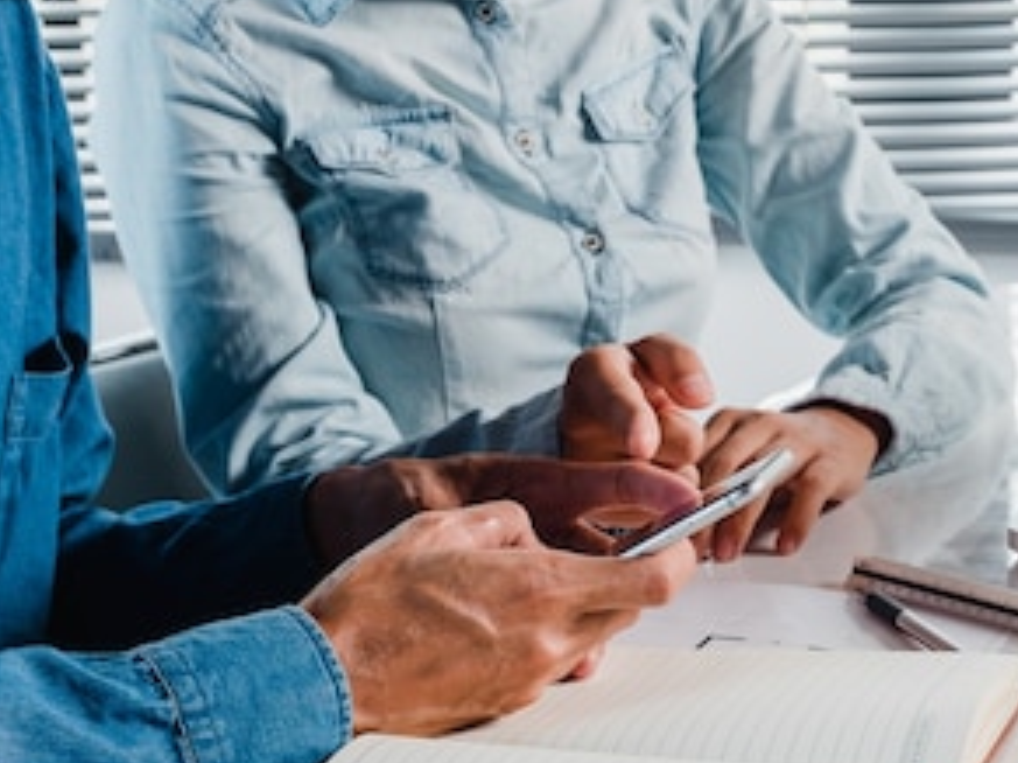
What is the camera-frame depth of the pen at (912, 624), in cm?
124.3
